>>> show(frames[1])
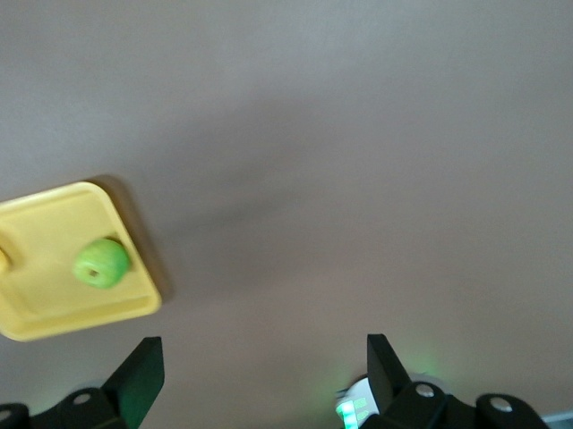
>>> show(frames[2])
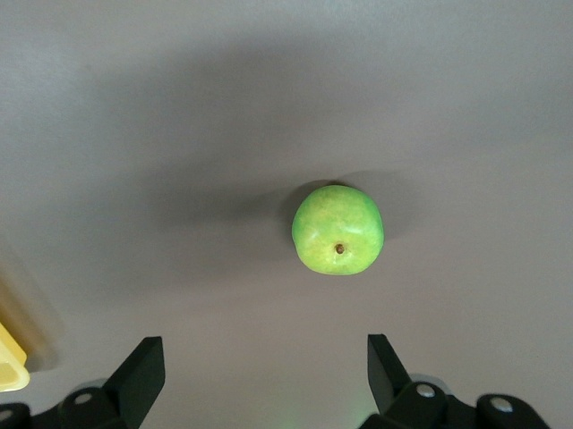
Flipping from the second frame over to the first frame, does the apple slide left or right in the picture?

left

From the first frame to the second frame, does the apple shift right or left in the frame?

right

